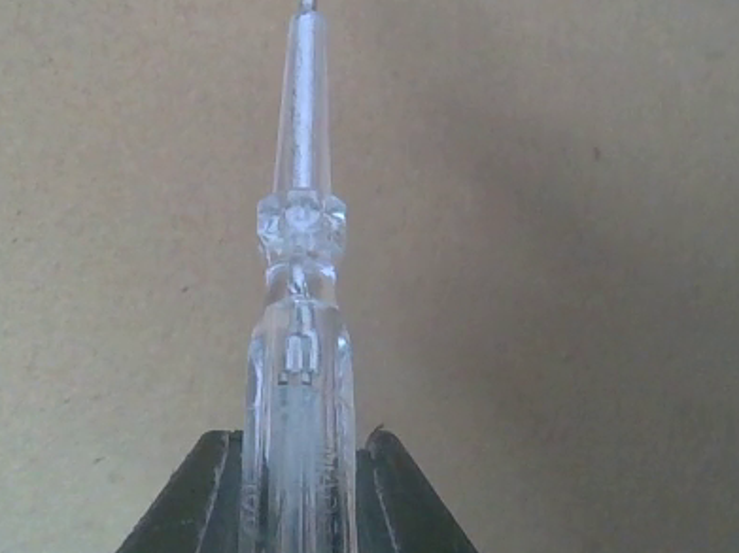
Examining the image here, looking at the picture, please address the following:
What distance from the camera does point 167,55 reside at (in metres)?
0.173

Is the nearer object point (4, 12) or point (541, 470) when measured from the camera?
point (541, 470)

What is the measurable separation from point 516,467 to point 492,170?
0.060 metres

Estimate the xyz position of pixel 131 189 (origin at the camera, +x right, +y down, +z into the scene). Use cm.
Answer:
(-5.6, -2.0, 16.9)

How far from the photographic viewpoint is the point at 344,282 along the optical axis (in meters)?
0.162

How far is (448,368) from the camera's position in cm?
15.7

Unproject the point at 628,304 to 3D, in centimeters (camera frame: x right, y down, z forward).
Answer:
(5.1, 0.5, 15.4)

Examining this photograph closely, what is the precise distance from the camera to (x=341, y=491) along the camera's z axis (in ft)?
0.275

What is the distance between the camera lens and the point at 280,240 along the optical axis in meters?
0.102

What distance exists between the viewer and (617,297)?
15.5cm

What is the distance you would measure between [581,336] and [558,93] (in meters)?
0.052

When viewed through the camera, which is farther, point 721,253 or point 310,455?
point 721,253

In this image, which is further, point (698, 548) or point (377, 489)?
point (698, 548)

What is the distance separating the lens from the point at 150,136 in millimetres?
170

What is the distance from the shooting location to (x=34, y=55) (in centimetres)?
17.6

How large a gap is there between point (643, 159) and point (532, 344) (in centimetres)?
4.5

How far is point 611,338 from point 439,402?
36 millimetres
